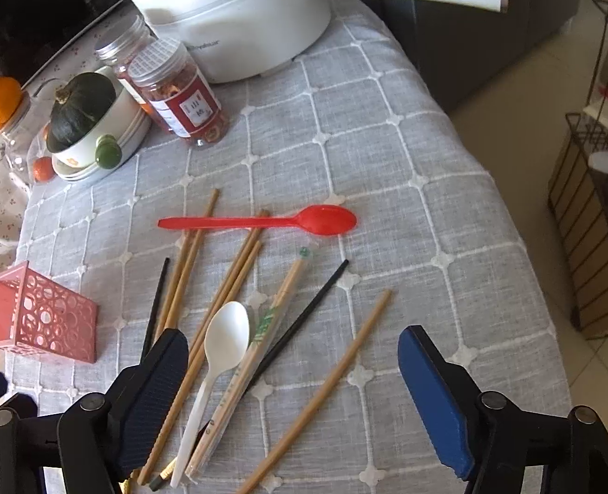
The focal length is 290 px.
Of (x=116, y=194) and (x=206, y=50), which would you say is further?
(x=116, y=194)

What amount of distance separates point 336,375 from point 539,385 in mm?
143

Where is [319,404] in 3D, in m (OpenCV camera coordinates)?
(0.011, 0.107, 0.214)

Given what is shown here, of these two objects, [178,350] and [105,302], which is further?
[105,302]

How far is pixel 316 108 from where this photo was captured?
32.7 centimetres

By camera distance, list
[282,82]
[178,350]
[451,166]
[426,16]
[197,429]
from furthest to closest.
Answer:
[426,16], [282,82], [451,166], [197,429], [178,350]

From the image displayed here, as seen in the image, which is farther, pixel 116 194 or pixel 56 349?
pixel 116 194

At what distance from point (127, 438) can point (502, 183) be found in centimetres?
66.7

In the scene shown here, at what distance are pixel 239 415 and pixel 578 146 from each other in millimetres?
526

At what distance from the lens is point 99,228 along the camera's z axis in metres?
0.349

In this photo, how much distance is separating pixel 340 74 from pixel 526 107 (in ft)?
1.833

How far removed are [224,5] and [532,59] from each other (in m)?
0.857

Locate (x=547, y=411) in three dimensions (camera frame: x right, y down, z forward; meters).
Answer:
(0.163, 0.111, 0.165)

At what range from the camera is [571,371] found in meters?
0.405

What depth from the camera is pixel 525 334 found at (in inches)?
7.58

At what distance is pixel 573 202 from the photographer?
389 millimetres

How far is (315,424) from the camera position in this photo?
0.212 metres

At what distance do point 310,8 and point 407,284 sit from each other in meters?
0.319

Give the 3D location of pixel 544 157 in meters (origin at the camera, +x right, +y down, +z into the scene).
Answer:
(0.494, -0.178, 0.555)

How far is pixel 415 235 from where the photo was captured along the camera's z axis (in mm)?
249

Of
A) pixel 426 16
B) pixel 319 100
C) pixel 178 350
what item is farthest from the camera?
pixel 426 16

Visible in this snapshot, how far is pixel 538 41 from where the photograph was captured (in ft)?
2.181

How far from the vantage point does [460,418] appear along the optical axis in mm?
68
